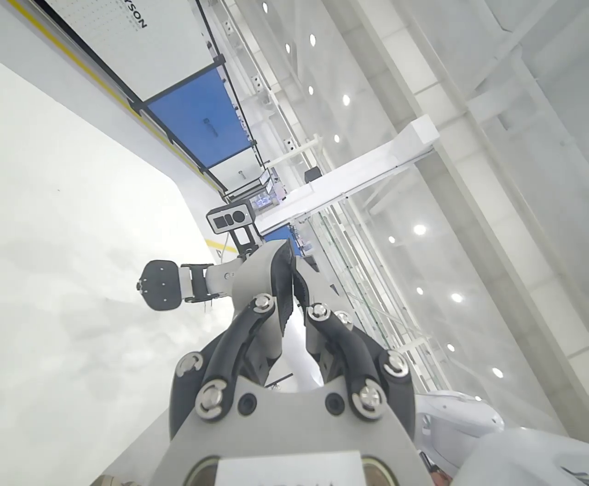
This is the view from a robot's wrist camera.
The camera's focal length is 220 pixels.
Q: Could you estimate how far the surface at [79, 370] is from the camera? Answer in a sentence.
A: In this image, the depth of the surface at [79, 370] is roughly 8.8 inches.
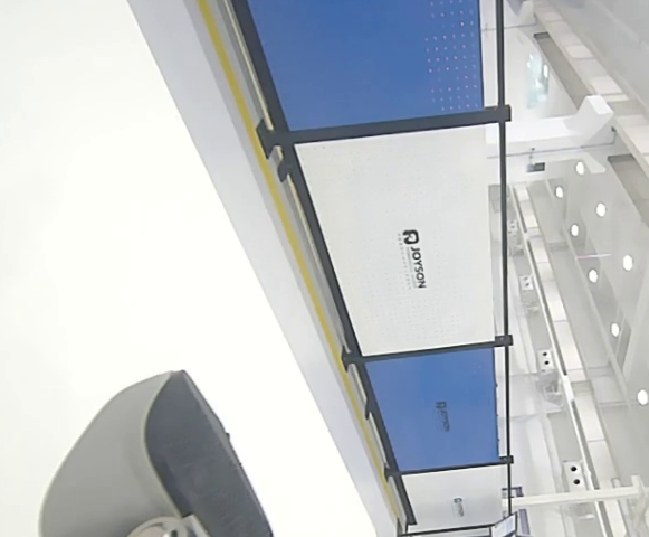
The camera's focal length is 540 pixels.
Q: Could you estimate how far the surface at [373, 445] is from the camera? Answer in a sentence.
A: In this image, the depth of the surface at [373, 445] is roughly 129.7 inches.
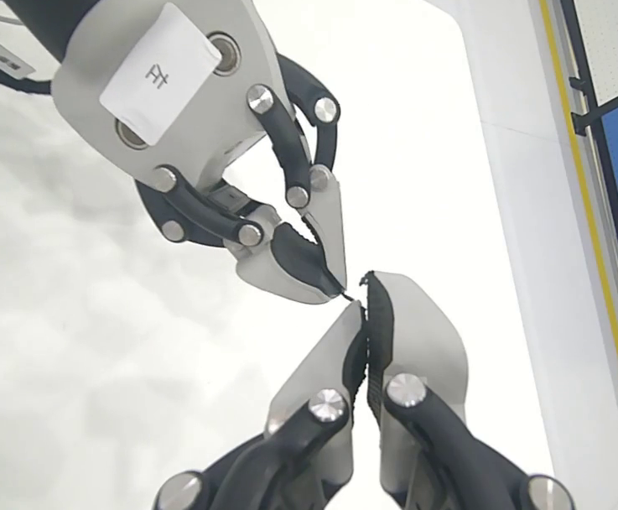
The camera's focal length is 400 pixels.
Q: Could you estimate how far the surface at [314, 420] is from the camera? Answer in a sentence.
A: In this image, the depth of the surface at [314, 420] is roughly 3.2 inches.
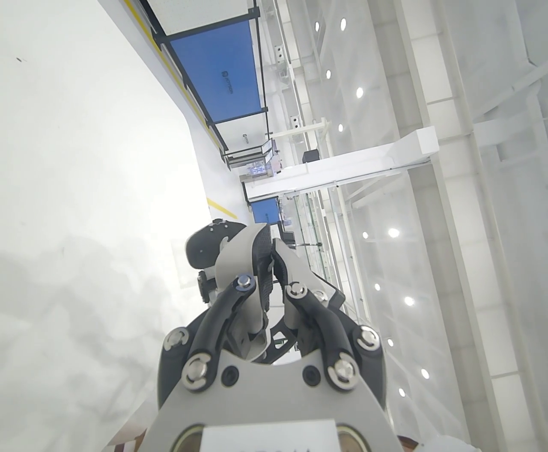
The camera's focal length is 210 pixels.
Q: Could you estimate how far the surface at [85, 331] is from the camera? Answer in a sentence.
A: In this image, the depth of the surface at [85, 331] is roughly 6.9 inches.
